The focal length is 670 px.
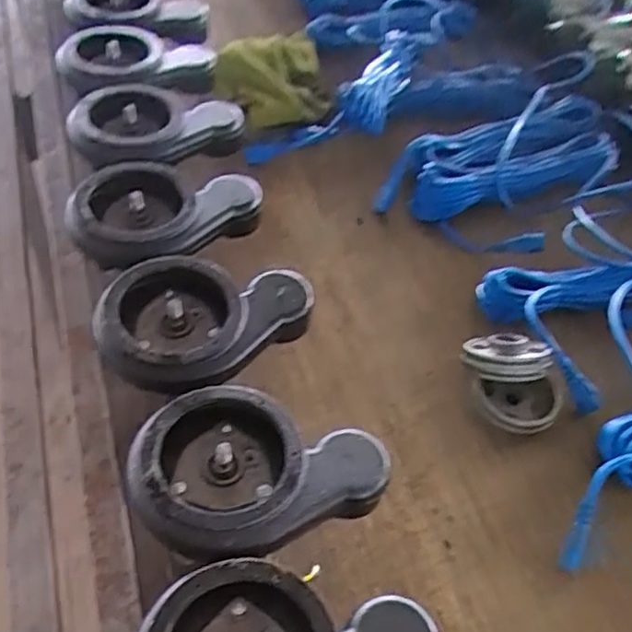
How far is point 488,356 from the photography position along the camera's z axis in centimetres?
73.4

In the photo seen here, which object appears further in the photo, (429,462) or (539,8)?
(539,8)

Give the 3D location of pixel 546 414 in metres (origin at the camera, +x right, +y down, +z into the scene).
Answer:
(0.247, 0.105, 0.712)

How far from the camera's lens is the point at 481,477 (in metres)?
0.677

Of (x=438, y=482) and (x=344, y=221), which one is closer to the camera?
(x=438, y=482)

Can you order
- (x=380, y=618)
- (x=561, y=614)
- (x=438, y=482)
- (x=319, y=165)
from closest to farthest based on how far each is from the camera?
(x=380, y=618)
(x=561, y=614)
(x=438, y=482)
(x=319, y=165)

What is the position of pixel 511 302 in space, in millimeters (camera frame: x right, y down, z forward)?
(237, -16, 808)

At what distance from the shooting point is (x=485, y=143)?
1.001m

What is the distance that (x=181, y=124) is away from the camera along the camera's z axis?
69.7cm

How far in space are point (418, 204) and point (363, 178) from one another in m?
0.092

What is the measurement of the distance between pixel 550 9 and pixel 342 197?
2.452ft

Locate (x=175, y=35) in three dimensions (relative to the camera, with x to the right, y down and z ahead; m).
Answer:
(-0.173, -0.346, 0.831)

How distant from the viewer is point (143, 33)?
2.698 ft

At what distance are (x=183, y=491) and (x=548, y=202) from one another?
0.720 m

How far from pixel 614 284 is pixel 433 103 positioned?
0.479m

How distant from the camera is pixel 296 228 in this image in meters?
0.872

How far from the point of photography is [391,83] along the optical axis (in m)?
1.078

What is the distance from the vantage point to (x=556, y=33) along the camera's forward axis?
4.607ft

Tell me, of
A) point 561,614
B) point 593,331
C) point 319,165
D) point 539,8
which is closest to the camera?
point 561,614

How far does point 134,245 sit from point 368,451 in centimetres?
26.8

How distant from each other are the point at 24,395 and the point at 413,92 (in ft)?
2.580

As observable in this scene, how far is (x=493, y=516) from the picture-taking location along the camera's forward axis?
651 mm

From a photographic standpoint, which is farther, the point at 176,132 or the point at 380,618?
the point at 176,132
